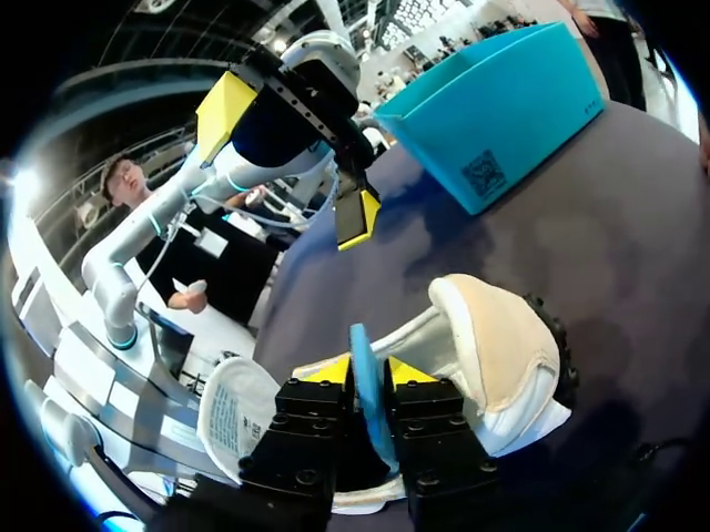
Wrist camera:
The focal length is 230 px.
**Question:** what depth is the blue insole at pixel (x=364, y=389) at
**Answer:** around 8.8 centimetres

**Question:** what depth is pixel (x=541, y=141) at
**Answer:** around 18.5 centimetres

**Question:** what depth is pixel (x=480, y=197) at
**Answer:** around 23.4 centimetres

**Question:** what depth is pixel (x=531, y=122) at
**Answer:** around 17.2 centimetres

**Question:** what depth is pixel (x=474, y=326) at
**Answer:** around 6.4 centimetres

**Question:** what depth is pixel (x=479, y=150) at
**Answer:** around 19.8 centimetres

